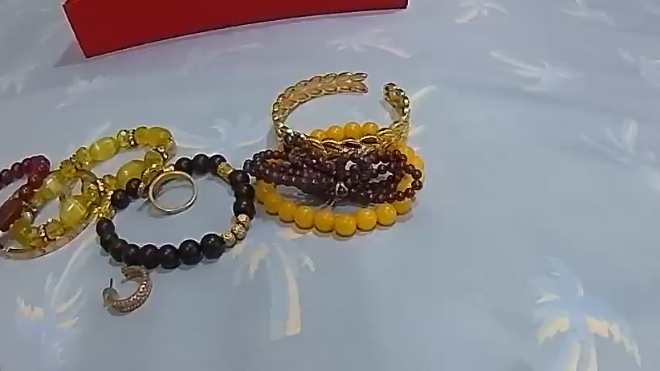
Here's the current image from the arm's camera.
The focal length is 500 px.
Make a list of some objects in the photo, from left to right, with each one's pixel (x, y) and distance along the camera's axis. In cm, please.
yellow bead bracelet: [157, 144], 21.2 cm
black bead bracelet: [210, 246], 16.5 cm
gold ring: [301, 92], 22.3 cm
yellow bead bracelet: [323, 219], 17.0 cm

